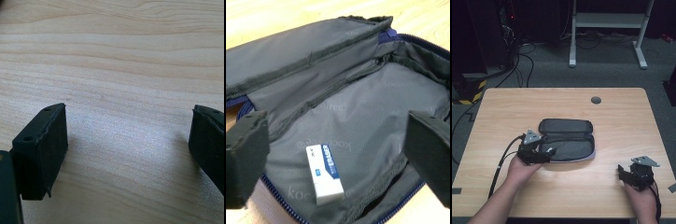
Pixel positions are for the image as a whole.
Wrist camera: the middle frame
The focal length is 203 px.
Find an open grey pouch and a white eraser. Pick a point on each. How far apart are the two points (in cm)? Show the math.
Open grey pouch: at (362, 116), depth ≈ 19.0 cm
White eraser: at (325, 174), depth ≈ 13.6 cm
Difference in the image plane ≈ 5.3 cm
Depth difference = 19.0 - 13.6 = 5.4 cm
Distance = √(difference in the image plane² + depth difference²) = √(5.3² + 5.4²) = 7.6 cm
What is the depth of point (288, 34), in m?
0.23
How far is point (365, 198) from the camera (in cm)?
13.5
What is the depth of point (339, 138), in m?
0.17
